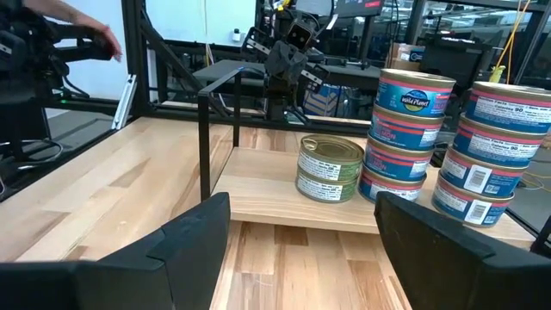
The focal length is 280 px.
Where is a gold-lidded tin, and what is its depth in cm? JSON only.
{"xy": [331, 155], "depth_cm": 34.9}
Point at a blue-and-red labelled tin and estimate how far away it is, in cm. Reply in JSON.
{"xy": [471, 207], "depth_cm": 34.2}
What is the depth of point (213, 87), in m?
0.290
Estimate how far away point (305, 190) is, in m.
0.370
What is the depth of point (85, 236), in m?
0.324
